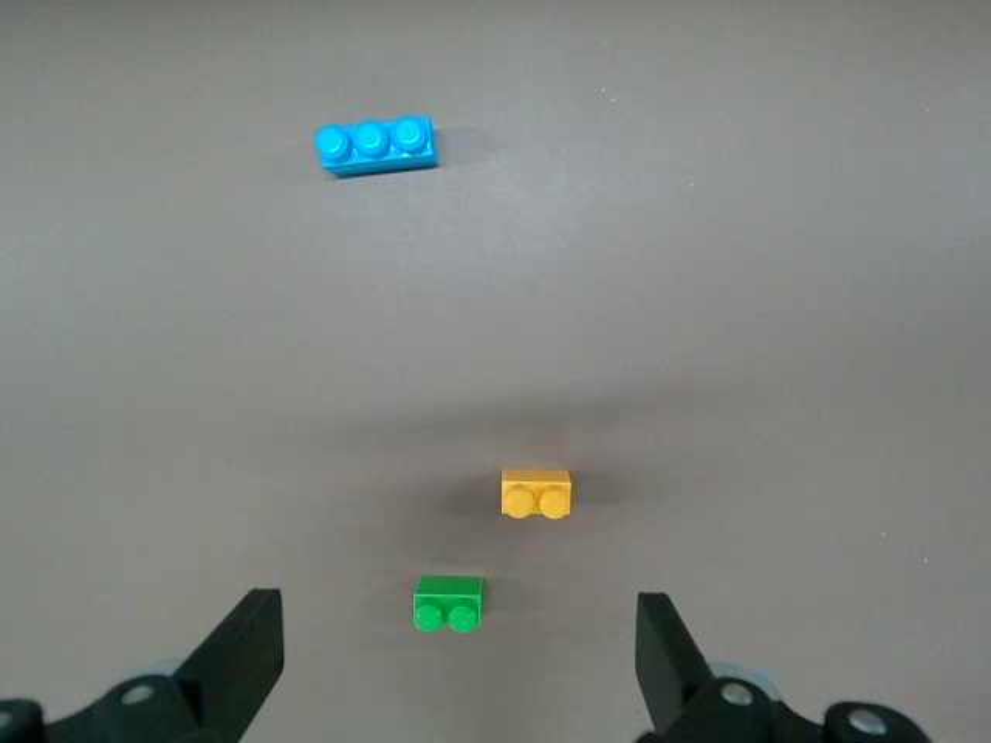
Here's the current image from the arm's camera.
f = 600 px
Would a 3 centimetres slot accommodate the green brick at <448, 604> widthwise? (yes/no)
No
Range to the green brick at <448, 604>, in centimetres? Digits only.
56.4
